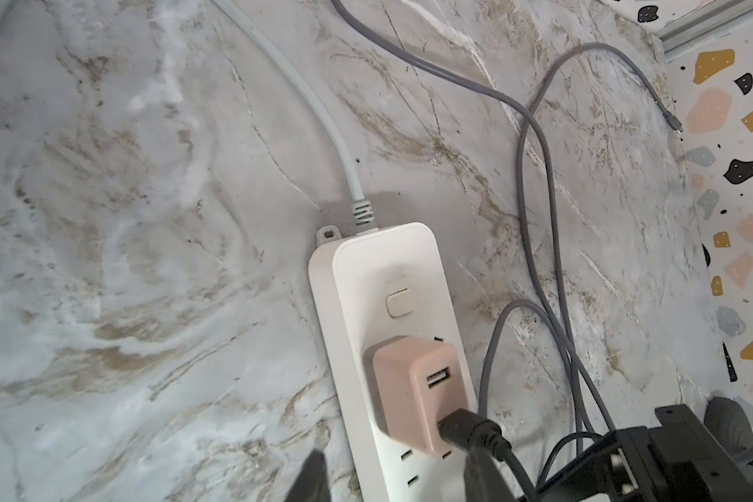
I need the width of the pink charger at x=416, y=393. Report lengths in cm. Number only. 3.9
